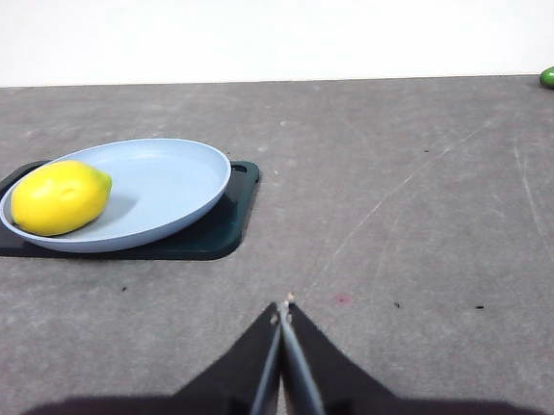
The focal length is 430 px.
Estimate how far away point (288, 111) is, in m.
0.624
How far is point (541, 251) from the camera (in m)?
0.332
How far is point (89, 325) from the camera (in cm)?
29.5
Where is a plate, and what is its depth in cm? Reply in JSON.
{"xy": [169, 180], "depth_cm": 43.6}
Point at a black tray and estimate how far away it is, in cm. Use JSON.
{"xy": [215, 235], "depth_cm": 36.6}
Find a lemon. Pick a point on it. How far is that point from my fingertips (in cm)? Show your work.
Where the fingertips would meet: pixel (285, 334), depth ≈ 12.3 cm
Lemon: pixel (64, 194), depth ≈ 34.2 cm
Forward = object depth − fingertip depth = 34.2 − 12.3 = 21.9 cm
Right of the fingertips ≈ -17.2 cm
Down from the fingertips ≈ -5.7 cm
Straight-line distance = √(forward² + right² + down²) = √(21.9² + (-17.2)² + (-5.7)²) = 28.4 cm
